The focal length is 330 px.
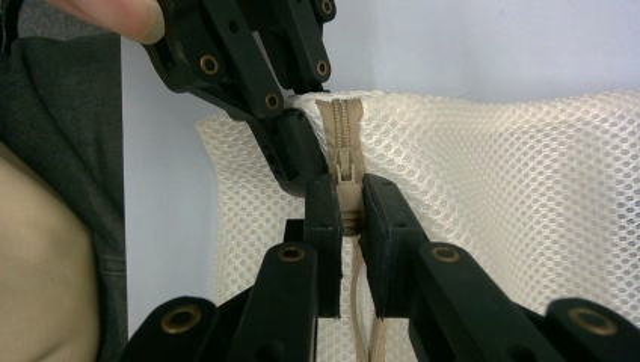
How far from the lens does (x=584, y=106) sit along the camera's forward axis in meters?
0.148

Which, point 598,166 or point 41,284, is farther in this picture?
point 41,284

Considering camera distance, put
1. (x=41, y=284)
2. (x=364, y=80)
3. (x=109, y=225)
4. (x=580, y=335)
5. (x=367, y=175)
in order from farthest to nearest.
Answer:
(x=109, y=225), (x=41, y=284), (x=364, y=80), (x=367, y=175), (x=580, y=335)

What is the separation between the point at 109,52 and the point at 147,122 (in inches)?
5.55

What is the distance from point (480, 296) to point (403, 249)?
20 mm

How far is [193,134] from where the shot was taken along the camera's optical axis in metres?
0.159

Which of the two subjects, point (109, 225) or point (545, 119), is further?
point (109, 225)

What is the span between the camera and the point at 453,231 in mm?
114

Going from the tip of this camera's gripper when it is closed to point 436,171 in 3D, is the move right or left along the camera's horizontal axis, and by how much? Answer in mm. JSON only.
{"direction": "right", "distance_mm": 35}

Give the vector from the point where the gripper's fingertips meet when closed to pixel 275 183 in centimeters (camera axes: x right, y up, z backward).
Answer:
(-2.9, 0.5, -4.0)

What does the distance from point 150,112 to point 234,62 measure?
0.258ft

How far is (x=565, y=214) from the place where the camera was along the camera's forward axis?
0.501ft

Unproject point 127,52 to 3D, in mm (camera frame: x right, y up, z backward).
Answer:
(-95, 64, -162)

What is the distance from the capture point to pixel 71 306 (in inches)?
7.96

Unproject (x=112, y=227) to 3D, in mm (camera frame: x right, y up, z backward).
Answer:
(-144, -32, -227)

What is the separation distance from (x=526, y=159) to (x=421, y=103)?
0.078m

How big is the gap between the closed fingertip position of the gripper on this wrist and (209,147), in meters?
0.074

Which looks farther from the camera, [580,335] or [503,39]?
[503,39]

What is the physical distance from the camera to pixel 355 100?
9.6 cm

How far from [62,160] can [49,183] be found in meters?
0.018

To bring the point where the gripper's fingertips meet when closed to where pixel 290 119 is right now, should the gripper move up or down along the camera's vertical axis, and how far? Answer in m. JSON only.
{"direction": "up", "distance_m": 0.025}

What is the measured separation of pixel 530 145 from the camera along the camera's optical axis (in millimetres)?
156

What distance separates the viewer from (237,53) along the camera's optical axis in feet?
0.338

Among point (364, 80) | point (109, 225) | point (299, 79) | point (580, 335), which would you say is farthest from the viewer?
point (109, 225)

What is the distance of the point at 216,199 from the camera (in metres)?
0.158

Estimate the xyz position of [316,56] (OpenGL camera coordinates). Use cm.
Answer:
(-0.1, 5.1, -13.4)

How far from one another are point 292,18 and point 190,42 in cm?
4.4
